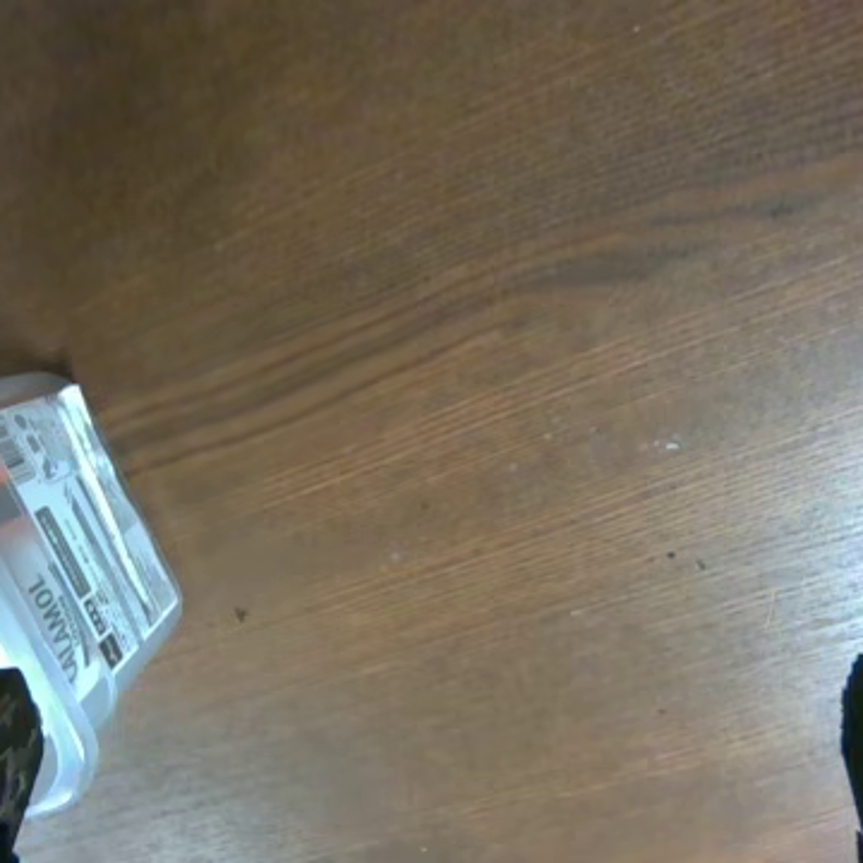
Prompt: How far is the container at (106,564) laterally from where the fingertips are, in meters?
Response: Around 0.105 metres to the left.

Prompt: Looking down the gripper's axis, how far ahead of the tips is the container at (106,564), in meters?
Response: Estimated 0.151 metres.

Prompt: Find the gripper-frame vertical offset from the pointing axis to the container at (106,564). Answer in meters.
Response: You'd move 0.082 metres down.

